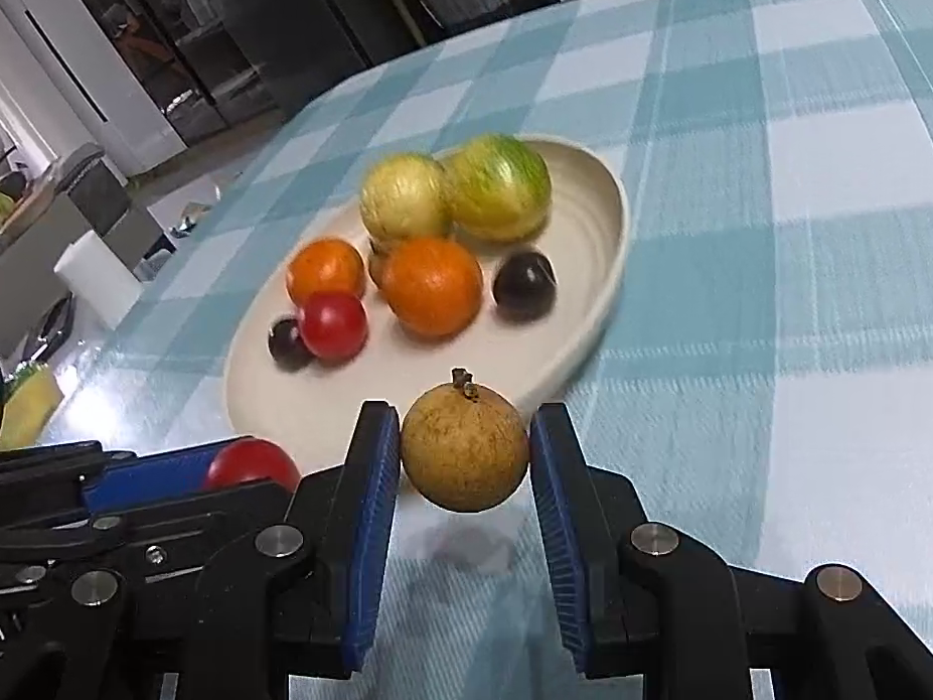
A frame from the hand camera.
To get the cream plate seen at 584,232 onto the brown round fruit seen at 465,452, is the required image direction down or up?
=> Down.
If the cream plate seen at 584,232 stays put, does the brown round fruit seen at 465,452 need a nudge closer to the camera or farther from the camera to meet it?
=> Farther.
Quick one: the brown round fruit seen at 465,452 wider than 5.3 cm?
=> No.
